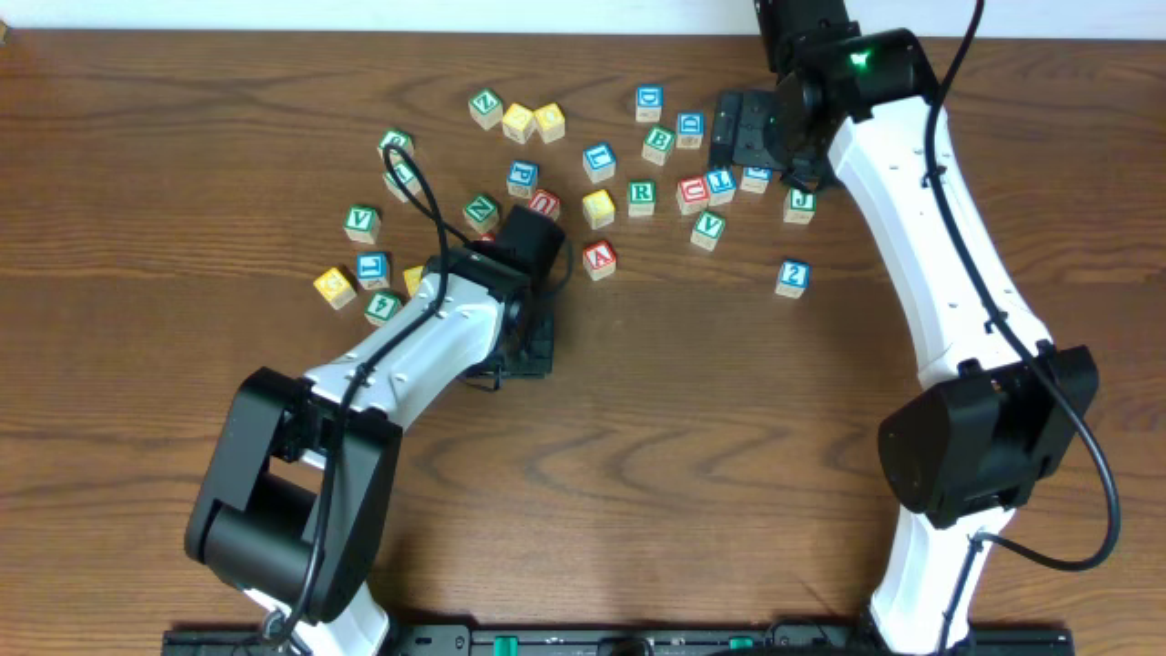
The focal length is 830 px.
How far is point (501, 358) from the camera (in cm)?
76.4
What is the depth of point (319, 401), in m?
0.472
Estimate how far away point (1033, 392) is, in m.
0.511
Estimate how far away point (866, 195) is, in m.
0.537
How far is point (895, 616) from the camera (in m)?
0.661
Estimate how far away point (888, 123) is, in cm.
51.9
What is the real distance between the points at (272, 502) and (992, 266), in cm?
43.8
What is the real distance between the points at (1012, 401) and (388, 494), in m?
0.390
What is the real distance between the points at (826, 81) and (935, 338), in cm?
17.7
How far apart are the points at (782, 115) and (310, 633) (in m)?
0.500
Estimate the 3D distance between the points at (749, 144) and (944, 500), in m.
0.342
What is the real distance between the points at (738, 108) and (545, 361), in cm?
29.5
